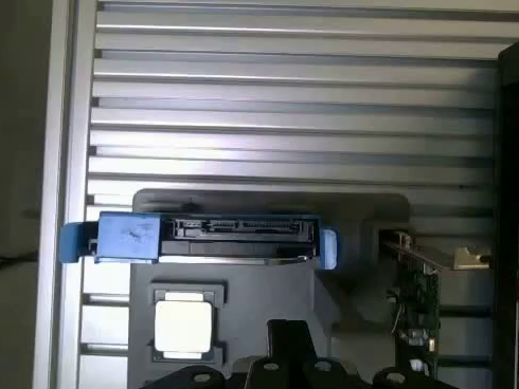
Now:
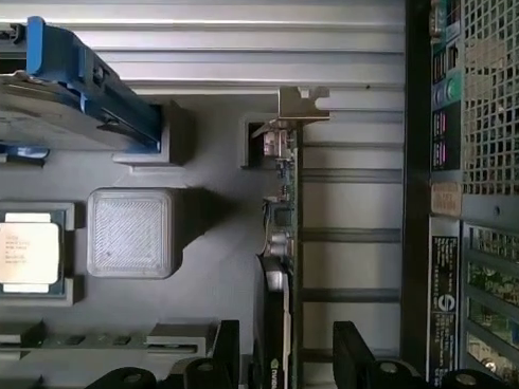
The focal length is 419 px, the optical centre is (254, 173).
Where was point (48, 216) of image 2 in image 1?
[201, 295]
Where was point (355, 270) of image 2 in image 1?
[449, 339]
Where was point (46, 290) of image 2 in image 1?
[199, 357]
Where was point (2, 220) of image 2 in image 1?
[163, 298]
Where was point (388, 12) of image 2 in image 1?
[478, 123]
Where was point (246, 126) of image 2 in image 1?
[377, 233]
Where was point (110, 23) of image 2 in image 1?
[245, 127]
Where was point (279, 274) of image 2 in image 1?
[418, 361]
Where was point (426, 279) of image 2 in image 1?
[513, 353]
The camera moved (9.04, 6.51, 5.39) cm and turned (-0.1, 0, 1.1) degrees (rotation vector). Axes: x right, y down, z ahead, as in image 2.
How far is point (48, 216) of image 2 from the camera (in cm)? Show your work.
Match in image 1: (201, 295)
Lens distortion: small
With the camera's turn undone = (201, 295) rotated by (0.1, 0, -1.1) degrees = (203, 295)
Shift in x = 203 − 48 = 155 px
Pixels from centre = 203 − 254 = -51 px
Depth = (focal length × move right − pixels from centre × move ahead) ÷ shift = (419 × 9.04 − (-51) × 5.39) ÷ 155 = (3787.76 − (-274.89)) ÷ 155 = 4062.65 ÷ 155 = 26.2 cm
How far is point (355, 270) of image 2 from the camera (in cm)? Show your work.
Match in image 1: (449, 339)
Lens distortion: small
With the camera's turn undone = (449, 339) rotated by (0.1, 0, -1.1) degrees = (452, 334)
Shift in x = 452 − 355 = 97 px
Pixels from centre = 452 − 254 = 198 px
Depth = (focal length × move right − pixels from centre × move ahead) ÷ shift = (419 × 9.04 − 198 × 5.39) ÷ 97 = (3787.76 − 1067.22) ÷ 97 = 2720.54 ÷ 97 = 28.0 cm
